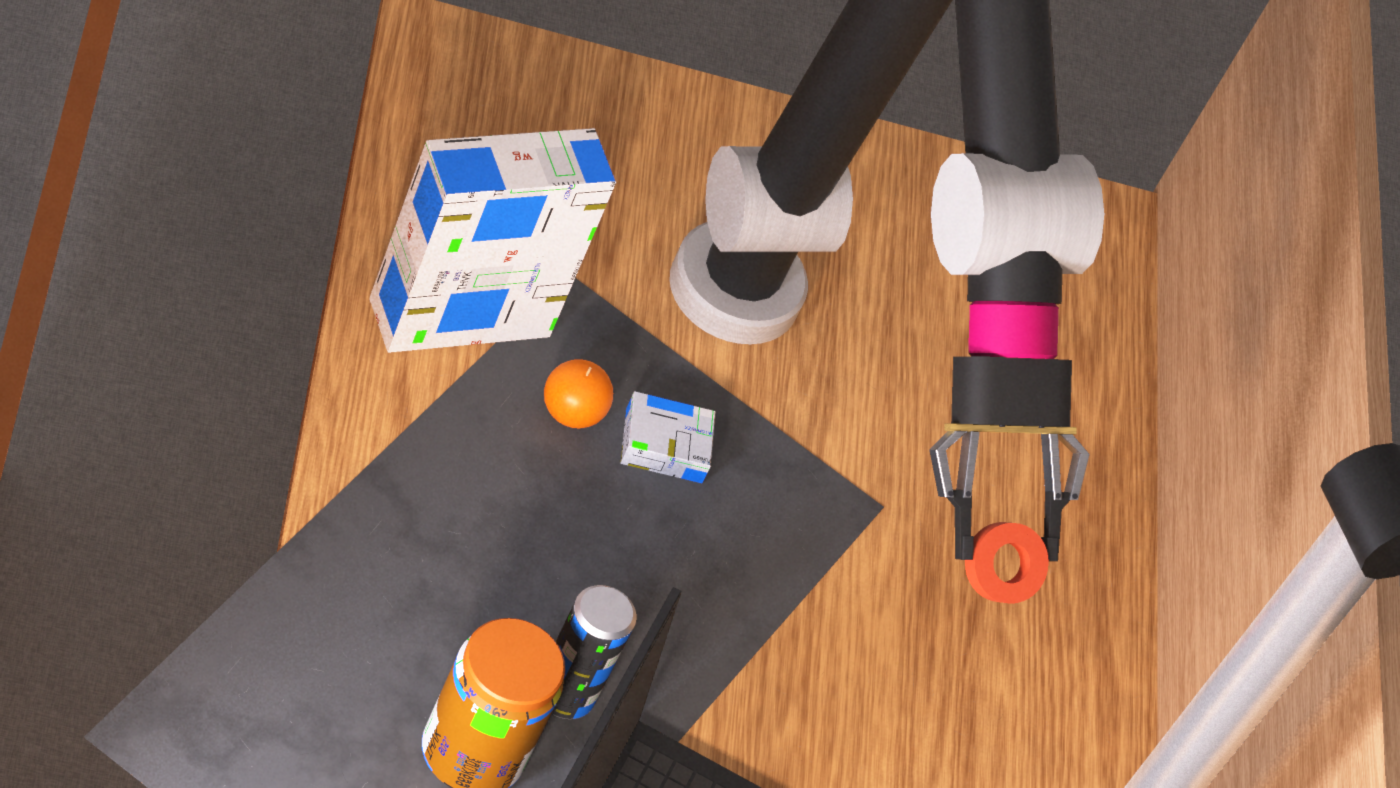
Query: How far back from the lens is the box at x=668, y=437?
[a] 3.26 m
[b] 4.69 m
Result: a
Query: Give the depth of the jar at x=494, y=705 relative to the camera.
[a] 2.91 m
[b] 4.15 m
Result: a
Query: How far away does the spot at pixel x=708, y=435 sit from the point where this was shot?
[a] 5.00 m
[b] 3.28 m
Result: b
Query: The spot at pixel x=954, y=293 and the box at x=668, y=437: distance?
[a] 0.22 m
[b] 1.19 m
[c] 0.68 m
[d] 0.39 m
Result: d
